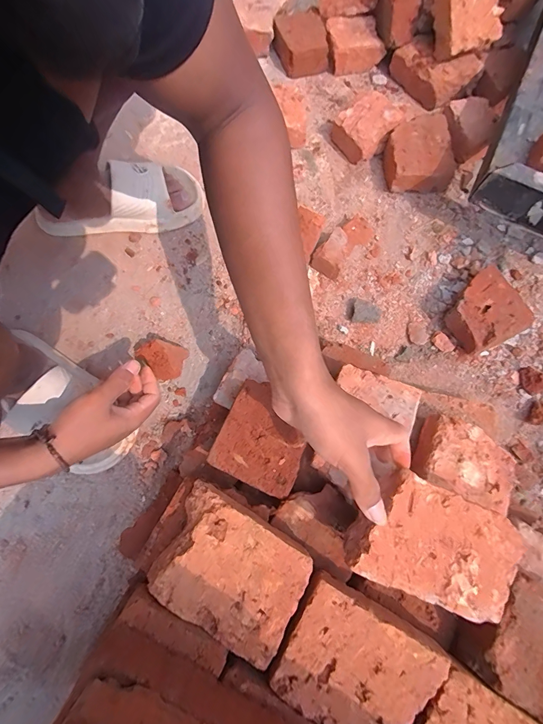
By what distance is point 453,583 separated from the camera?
0.323 meters

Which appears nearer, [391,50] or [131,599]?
[131,599]

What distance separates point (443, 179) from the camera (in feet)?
1.990

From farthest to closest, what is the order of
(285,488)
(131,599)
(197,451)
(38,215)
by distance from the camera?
1. (38,215)
2. (197,451)
3. (285,488)
4. (131,599)

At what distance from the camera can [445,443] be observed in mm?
419

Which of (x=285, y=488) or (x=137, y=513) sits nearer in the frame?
(x=285, y=488)

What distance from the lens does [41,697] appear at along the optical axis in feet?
1.357

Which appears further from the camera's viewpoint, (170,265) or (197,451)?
(170,265)

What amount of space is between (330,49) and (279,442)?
727 mm

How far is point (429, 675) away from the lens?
311mm

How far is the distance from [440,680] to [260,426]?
0.281 metres

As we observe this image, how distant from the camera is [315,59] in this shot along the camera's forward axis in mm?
682

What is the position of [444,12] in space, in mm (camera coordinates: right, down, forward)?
(286, -579, 583)

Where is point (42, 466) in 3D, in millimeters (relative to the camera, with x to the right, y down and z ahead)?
(-219, 100, 336)

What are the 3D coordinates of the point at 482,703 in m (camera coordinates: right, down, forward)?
(0.185, 0.300, 0.309)

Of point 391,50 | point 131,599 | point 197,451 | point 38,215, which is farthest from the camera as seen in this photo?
point 391,50

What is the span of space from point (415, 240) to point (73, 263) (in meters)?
0.581

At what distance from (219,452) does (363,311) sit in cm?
31.4

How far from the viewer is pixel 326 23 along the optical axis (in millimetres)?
666

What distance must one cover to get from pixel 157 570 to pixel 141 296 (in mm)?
396

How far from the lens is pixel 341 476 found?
404mm

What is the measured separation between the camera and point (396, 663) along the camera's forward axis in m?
0.314

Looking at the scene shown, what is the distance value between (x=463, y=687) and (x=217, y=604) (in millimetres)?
230
